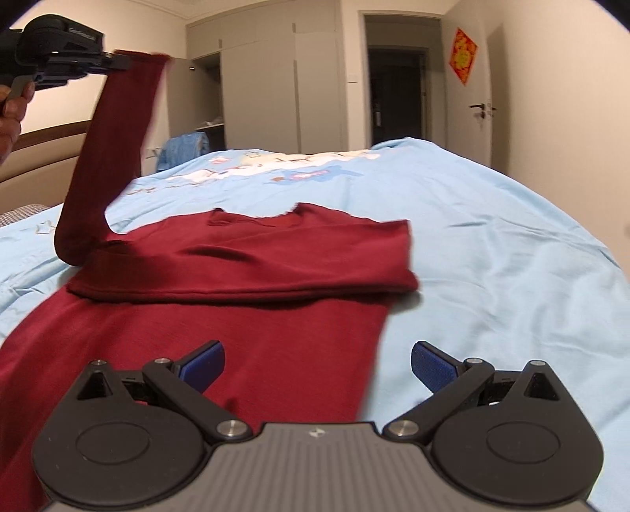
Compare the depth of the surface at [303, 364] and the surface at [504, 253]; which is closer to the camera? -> the surface at [303, 364]
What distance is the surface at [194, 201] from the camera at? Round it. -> 66 cm
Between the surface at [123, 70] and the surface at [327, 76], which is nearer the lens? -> the surface at [123, 70]
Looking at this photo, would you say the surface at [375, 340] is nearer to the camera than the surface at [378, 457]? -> no
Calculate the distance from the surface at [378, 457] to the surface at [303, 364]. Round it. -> 12 cm
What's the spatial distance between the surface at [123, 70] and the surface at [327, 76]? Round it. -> 286 cm
